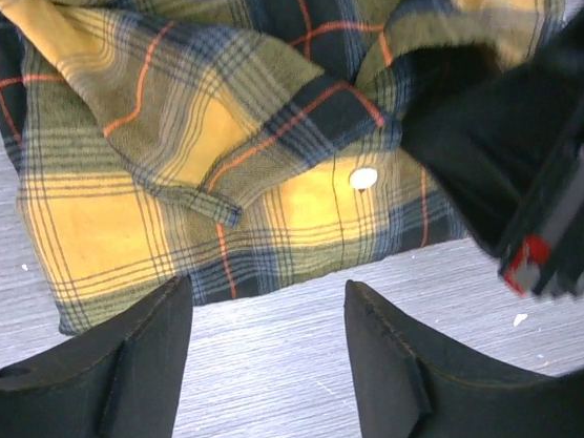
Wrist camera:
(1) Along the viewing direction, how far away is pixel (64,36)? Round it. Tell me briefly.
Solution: I'd estimate 7 in.
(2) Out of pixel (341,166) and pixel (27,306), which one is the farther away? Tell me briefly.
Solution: Pixel (27,306), I'd say.
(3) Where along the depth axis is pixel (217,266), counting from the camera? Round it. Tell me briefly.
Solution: 9 in.
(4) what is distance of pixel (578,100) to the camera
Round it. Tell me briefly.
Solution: I'd say 5 in.
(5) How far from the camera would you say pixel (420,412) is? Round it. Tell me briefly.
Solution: I'd estimate 3 in.
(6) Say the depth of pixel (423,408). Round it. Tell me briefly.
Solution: Maybe 3 in.
